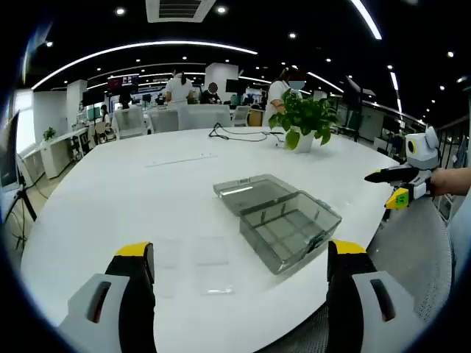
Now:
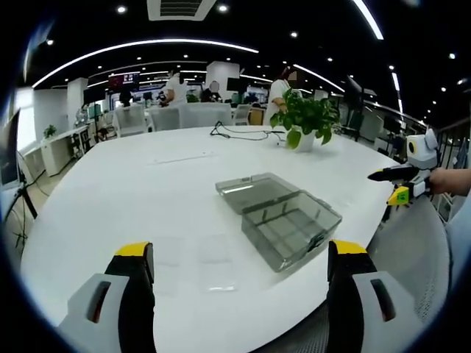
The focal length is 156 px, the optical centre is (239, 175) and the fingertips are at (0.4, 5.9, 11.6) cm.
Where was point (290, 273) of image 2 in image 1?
[289, 275]
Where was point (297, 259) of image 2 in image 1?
[296, 261]
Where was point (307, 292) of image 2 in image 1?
[306, 293]
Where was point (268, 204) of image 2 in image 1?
[267, 205]
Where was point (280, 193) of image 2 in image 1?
[279, 194]
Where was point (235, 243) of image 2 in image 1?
[233, 245]
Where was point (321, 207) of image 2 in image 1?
[320, 208]
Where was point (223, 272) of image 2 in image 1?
[221, 275]
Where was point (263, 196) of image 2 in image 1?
[262, 197]
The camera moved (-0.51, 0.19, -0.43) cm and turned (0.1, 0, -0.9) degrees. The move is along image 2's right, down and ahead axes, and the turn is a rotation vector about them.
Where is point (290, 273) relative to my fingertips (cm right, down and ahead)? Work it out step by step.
Match in image 1: (289, 275)
Lens distortion: too large to triangulate
Depth: about 19.3 cm
Right of the camera: about 7.8 cm
Down from the camera: about 15.0 cm
Offset = (right, down, depth) - fingertips = (7.8, 15.0, 19.3) - (0.4, 5.9, 11.6) = (7.4, 9.1, 7.7) cm
Would closing now pinch that exact spot? no
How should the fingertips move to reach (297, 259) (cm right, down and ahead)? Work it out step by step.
Match in image 1: (296, 261)
Lens distortion: too large to triangulate
Depth: about 20.5 cm
Right of the camera: about 9.2 cm
Down from the camera: about 13.2 cm
Offset = (right, down, depth) - fingertips = (9.2, 13.2, 20.5) - (0.4, 5.9, 11.6) = (8.8, 7.3, 8.9) cm
Would closing now pinch that exact spot? no
